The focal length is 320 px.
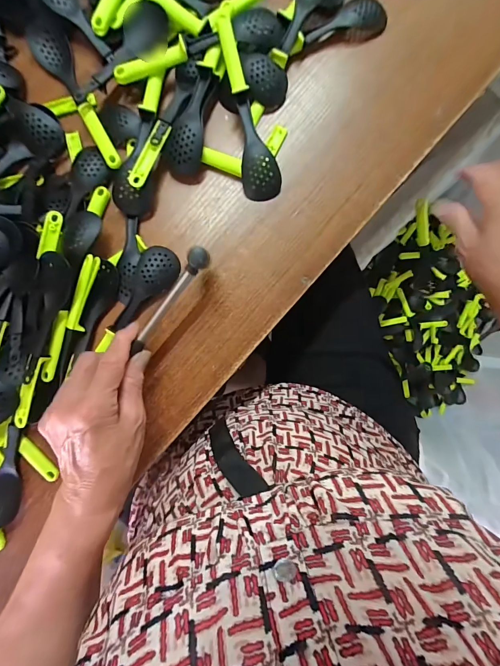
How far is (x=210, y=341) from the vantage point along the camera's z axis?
13.29 inches

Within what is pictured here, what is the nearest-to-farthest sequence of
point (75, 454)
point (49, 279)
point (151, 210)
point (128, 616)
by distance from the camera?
point (128, 616), point (75, 454), point (49, 279), point (151, 210)

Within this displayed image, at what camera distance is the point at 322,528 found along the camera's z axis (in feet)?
0.697

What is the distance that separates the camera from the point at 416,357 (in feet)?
2.986

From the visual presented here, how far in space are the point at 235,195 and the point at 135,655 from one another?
0.366 m

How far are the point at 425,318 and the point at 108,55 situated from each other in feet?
2.752

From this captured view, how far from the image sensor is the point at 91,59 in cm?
35.0

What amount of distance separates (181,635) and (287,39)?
1.625 feet

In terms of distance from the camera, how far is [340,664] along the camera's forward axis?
0.149 m

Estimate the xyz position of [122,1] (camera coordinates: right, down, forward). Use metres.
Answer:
(-0.134, -0.346, 0.324)

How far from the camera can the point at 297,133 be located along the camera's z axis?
34.6 cm

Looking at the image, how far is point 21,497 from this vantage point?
32.9cm

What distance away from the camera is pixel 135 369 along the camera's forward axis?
11.34 inches

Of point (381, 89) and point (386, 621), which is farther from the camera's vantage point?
point (381, 89)

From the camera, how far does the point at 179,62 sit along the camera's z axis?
326 millimetres

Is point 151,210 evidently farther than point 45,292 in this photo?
Yes

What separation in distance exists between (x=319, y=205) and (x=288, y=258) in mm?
65

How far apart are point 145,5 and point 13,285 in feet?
1.065

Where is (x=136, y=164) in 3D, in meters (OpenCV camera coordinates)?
(-0.113, -0.167, 0.310)

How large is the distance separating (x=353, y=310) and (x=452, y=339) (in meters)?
0.685

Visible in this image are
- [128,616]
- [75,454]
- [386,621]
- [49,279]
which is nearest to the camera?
[386,621]

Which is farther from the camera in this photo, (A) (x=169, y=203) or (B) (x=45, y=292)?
(A) (x=169, y=203)

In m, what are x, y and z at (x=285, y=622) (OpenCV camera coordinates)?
(0.018, 0.148, 0.167)
